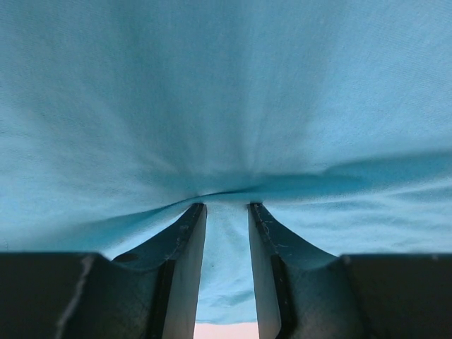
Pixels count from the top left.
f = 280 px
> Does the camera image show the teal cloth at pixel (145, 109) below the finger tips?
No.
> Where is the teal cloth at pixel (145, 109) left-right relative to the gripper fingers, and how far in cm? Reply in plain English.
Close to 3.1 centimetres to the left.
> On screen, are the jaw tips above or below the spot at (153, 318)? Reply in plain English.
In the camera image, the jaw tips are above the spot at (153, 318).
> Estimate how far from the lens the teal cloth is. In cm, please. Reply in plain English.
Around 10.7 centimetres.
